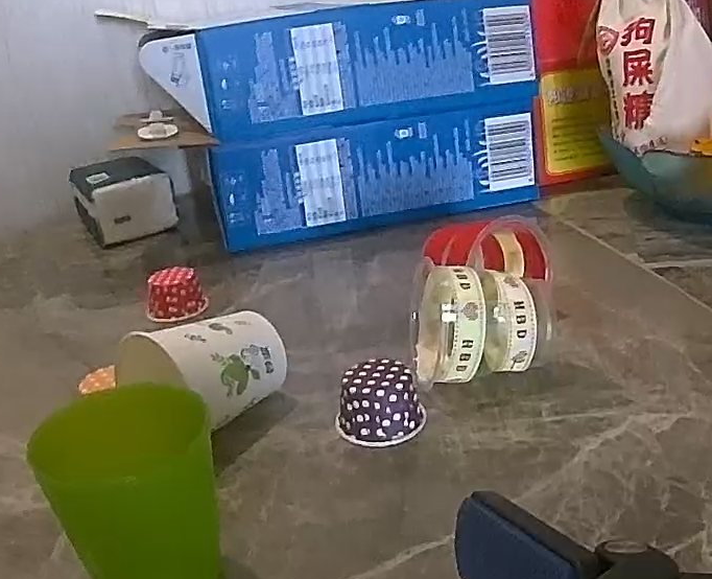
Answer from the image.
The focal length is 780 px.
Question: What distance is the surface at column 678, row 139 from the camera at in cm? Digits only.
Answer: 60

Question: How far into the scene is the surface at column 408, row 322, counting from the camera in cm? Digits only.
Answer: 53

Question: What's the depth of the surface at column 214, row 539 in this frame in cm? Digits only.
Answer: 31

Question: Where along the depth axis is the surface at column 187, row 487, counting from the camera in cm? Digits only.
Answer: 28

Question: Estimate how far from the lens the surface at column 480, row 300 is. Measure in cm. Digits only.
Answer: 42

Question: Checking: how far is the surface at column 174, row 513 from my camera right now in cm? Digits only.
Answer: 28

Question: how far is it the surface at column 174, row 513 to the surface at column 214, row 539
Measure in cm. Digits only.
Answer: 3

Question: Give me the depth of the surface at column 644, row 388. Measure in cm. Digits only.
Answer: 42

